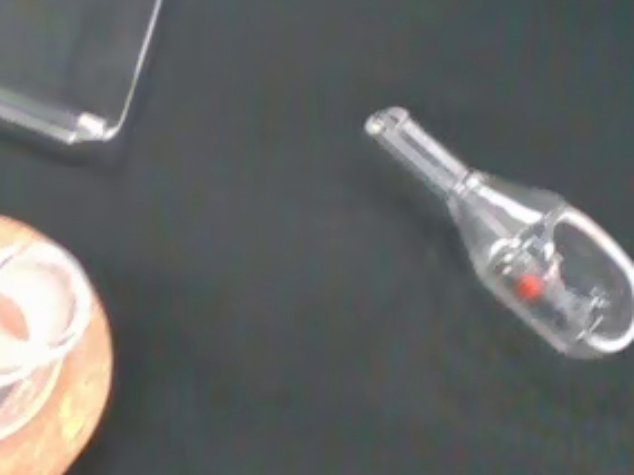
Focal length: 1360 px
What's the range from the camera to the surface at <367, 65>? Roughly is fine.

46 cm

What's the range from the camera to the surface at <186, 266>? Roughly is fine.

40 cm

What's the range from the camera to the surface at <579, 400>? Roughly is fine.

44 cm

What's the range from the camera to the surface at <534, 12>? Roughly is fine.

50 cm

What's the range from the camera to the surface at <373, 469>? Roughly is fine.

40 cm

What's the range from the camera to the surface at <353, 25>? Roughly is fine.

46 cm

